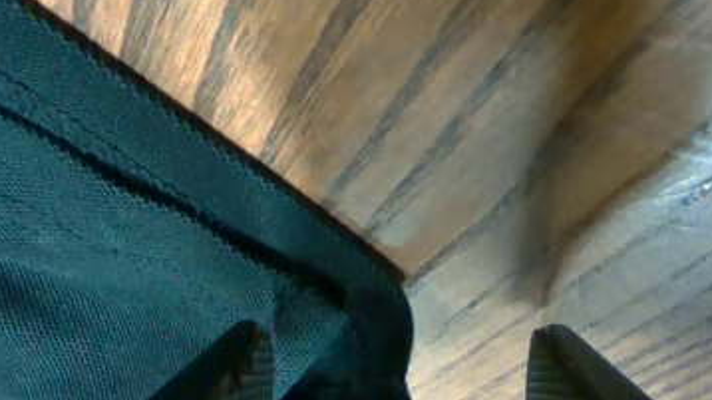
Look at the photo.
In the left-right direction, how far is the black fabric at (30,233) from the fingers? Answer: 6.1cm to the left, approximately.
If I want the jaws centered on the black fabric at (30,233) vertically in the wrist view, how far up or down do I go? Answer: It's 1.0cm up.
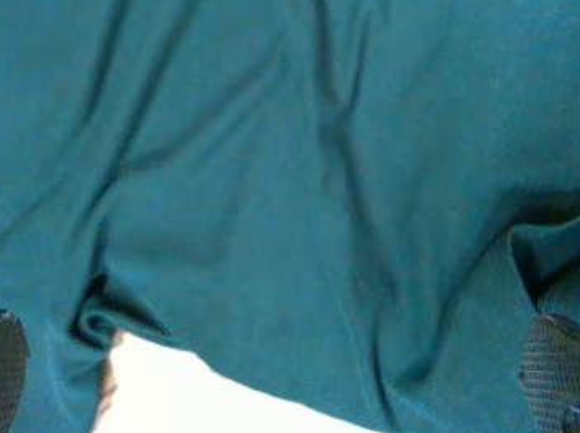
In the left-right direction, how far is the dark fabric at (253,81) from the fingers? Answer: 1.2cm to the left, approximately.
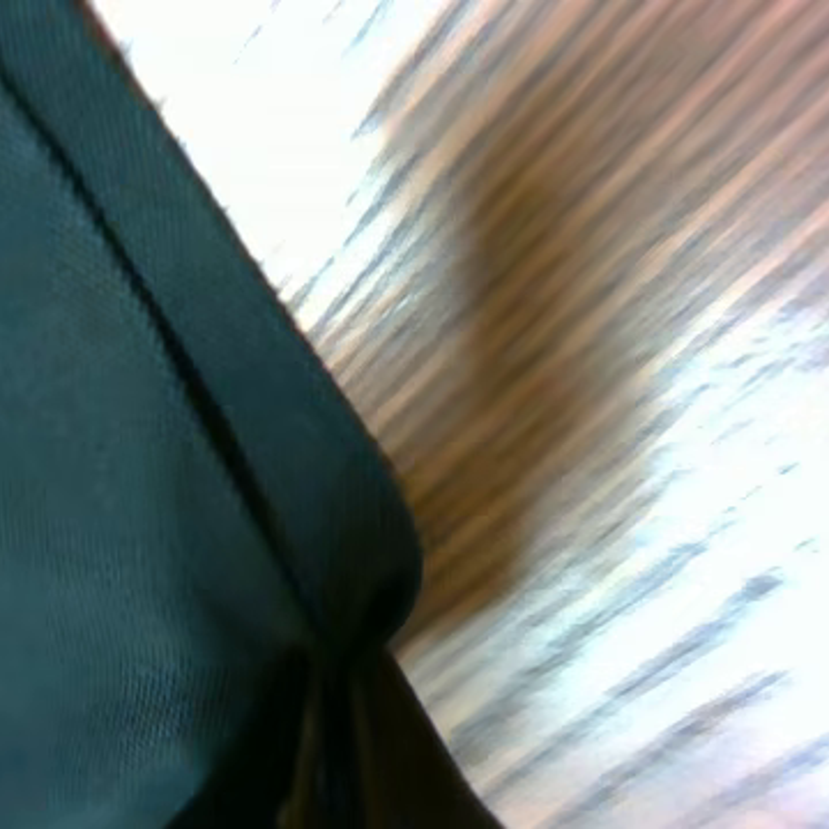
In the left-right direction, how far is the dark fabric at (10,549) from the fingers? Answer: 4.3cm to the left, approximately.
